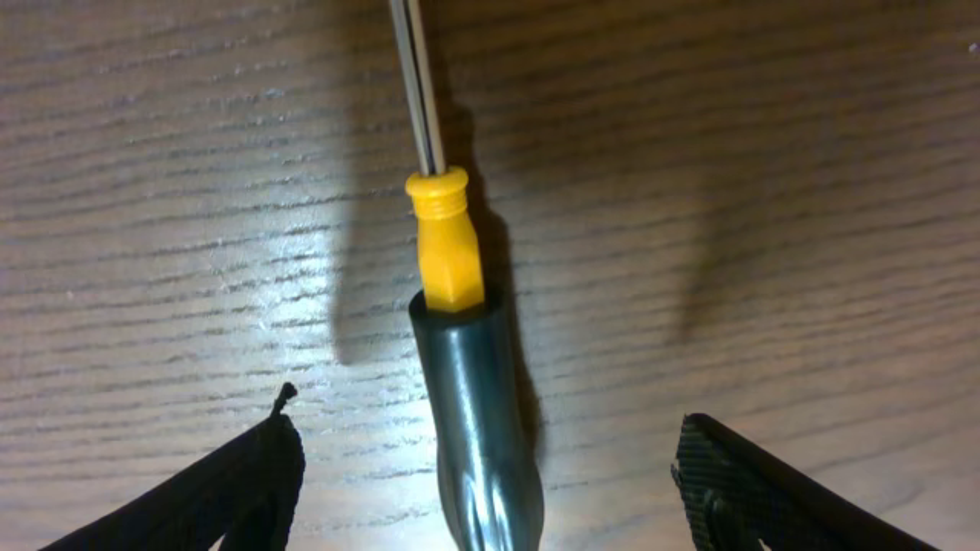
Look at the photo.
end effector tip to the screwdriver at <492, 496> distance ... 0.6 in
